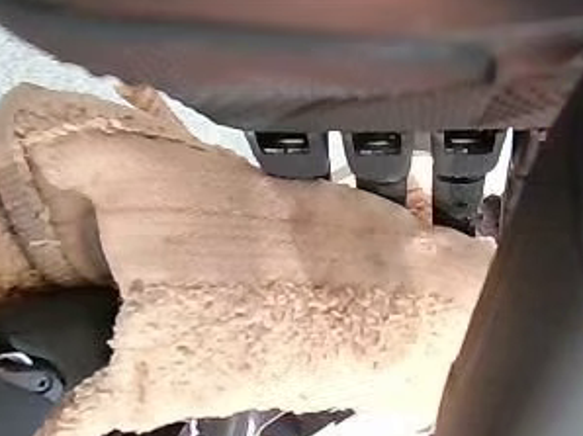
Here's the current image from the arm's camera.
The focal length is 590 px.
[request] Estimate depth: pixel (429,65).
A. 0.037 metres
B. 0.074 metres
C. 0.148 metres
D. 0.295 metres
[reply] B. 0.074 metres
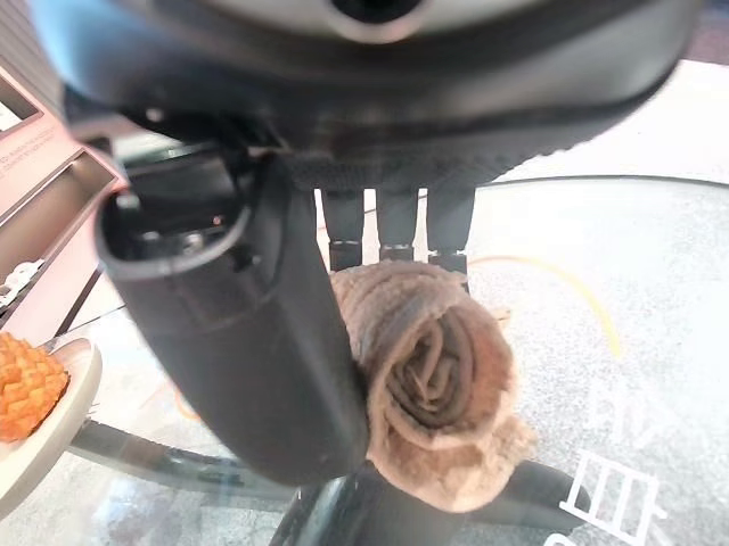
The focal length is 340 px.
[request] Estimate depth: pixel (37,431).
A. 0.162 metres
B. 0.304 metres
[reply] B. 0.304 metres
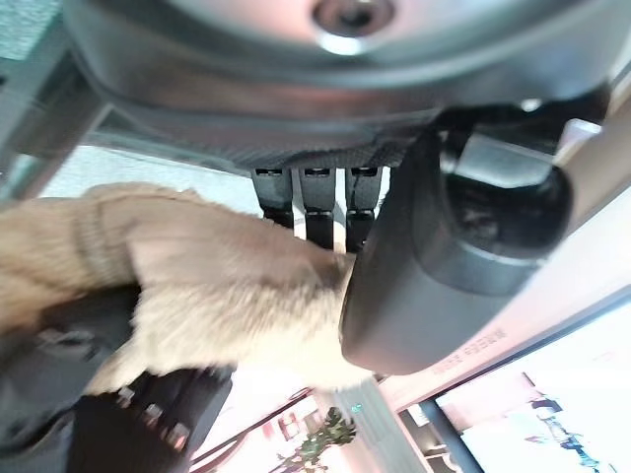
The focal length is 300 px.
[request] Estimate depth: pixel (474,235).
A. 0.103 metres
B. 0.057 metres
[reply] B. 0.057 metres
